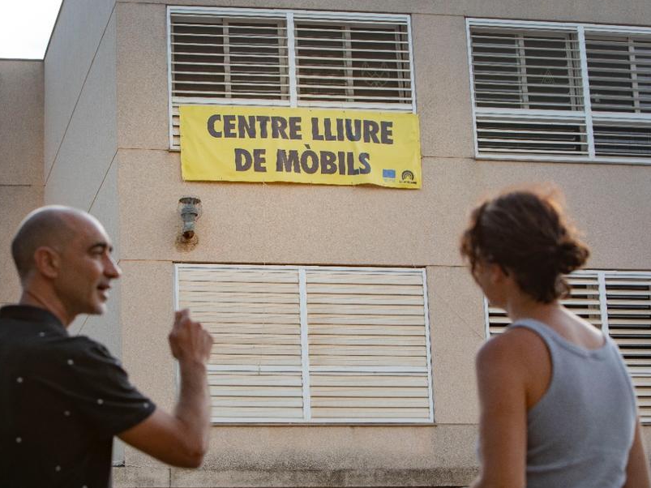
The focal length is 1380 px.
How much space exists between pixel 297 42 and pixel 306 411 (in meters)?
3.76

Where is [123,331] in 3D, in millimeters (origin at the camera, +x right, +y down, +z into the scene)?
(-1913, 826, 12999)

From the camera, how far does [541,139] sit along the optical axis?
1464 cm

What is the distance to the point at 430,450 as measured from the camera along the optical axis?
529 inches

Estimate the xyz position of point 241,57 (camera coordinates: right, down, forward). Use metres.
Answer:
(-0.85, -1.89, 13.95)

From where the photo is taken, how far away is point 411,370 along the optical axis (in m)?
13.6

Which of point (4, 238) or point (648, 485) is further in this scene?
point (4, 238)

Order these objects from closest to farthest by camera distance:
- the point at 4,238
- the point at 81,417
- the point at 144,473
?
1. the point at 81,417
2. the point at 144,473
3. the point at 4,238

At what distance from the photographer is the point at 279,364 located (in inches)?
522

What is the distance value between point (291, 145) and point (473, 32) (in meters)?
2.45

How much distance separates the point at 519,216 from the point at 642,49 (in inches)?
474

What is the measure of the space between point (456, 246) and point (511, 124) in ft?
5.43

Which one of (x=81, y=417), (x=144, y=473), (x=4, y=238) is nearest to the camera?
(x=81, y=417)

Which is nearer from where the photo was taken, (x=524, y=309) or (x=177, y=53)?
(x=524, y=309)

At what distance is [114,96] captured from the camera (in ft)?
44.5

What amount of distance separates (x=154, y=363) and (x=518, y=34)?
5284 mm

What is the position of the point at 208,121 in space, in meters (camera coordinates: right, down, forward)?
(-1.15, -1.21, 13.56)

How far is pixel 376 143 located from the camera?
45.6ft

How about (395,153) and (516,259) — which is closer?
(516,259)

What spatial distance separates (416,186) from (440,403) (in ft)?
7.21

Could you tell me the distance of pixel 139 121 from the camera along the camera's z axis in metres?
13.5

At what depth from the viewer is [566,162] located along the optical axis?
14.4 meters

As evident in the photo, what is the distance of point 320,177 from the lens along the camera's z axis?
1371 cm
